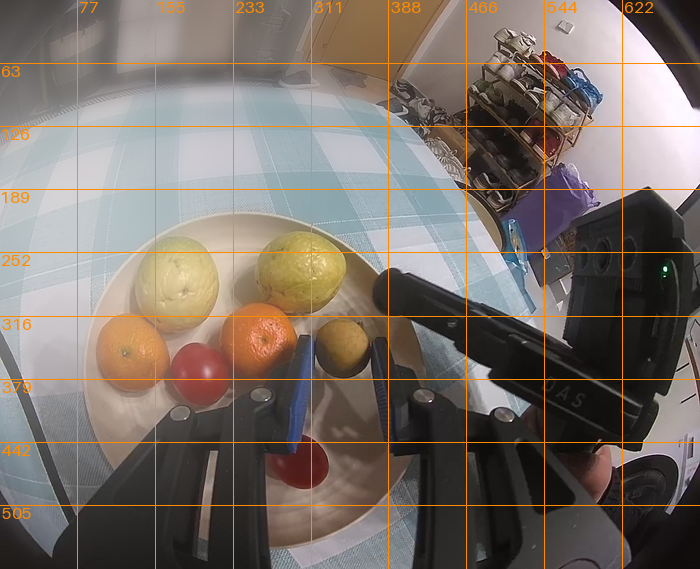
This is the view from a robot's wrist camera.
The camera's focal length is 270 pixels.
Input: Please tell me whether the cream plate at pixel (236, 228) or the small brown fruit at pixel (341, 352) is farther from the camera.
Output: cream plate
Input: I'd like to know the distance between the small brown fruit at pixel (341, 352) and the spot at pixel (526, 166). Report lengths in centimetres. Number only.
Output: 162.9
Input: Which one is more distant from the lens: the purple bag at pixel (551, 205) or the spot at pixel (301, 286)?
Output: purple bag at pixel (551, 205)
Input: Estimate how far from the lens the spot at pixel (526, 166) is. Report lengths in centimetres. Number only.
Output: 118.5
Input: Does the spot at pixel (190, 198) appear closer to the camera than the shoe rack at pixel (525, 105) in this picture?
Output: yep
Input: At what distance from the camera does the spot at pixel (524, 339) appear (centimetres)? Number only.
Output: 8.6
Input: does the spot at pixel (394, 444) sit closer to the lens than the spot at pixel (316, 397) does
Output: yep
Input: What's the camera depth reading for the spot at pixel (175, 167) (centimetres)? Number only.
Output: 18.8
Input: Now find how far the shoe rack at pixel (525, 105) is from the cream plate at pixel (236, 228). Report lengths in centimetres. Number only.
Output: 169.9
